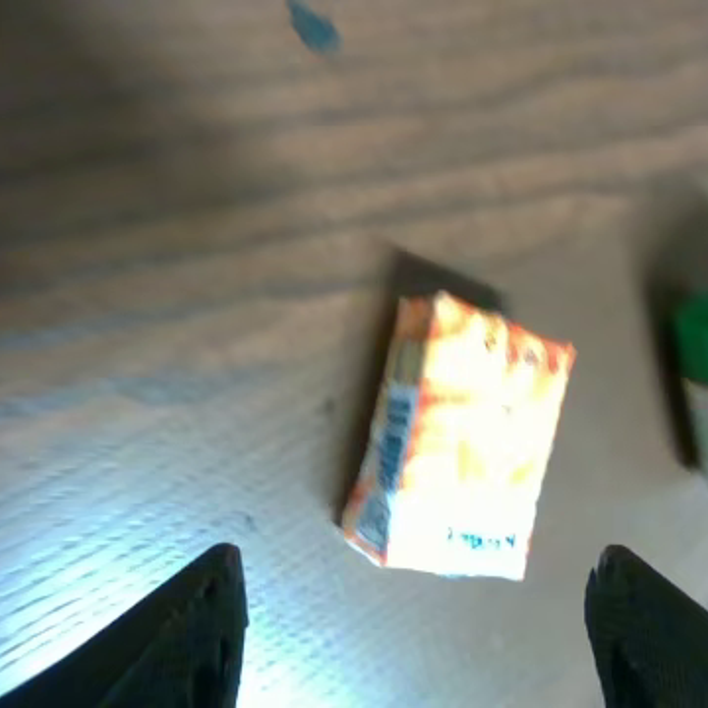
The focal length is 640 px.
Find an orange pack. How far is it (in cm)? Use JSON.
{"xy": [443, 498], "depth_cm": 17.5}
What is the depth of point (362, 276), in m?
0.190
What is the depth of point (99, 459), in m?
0.152
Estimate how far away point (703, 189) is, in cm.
28.8
